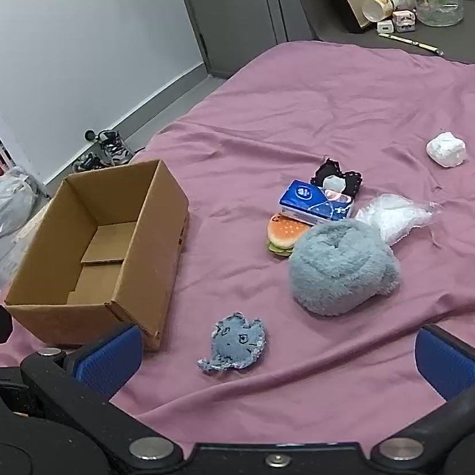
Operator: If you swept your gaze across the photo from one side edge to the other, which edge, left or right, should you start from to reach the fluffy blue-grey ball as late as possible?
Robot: left
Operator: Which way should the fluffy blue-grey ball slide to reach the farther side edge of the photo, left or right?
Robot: left
